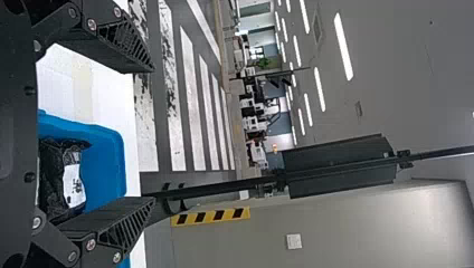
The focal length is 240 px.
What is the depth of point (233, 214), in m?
2.299
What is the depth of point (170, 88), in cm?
293.9
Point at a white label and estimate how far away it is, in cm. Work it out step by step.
Pixel: (74, 192)
Opposite edges: (70, 166), (76, 206)
Apparent size = √((76 − 70)² + (206 − 166)²) = 40 px
True size ≈ 6.4 cm
Depth = focal length × true size / apparent size = 240 × 6.4 / 40 = 38.4 cm
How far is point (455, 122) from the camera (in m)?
2.084
